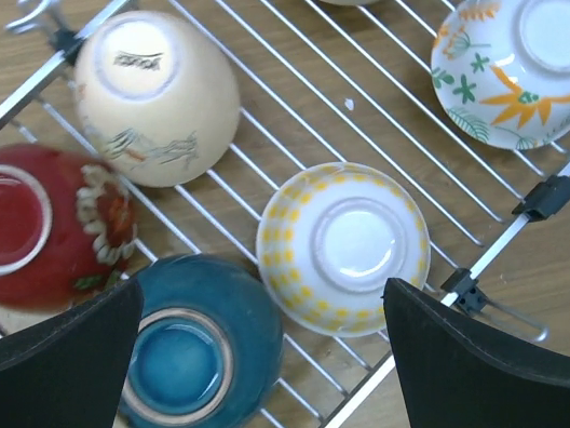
1. To push the floral bowl at column 520, row 52 off the nearer of the photo's left and right edges, which side of it do I poke, right or left?
left
2. Rotate the picture 90 degrees clockwise: which edge, bottom or top, is the cream bowl at column 157, row 85 now closer to?
top
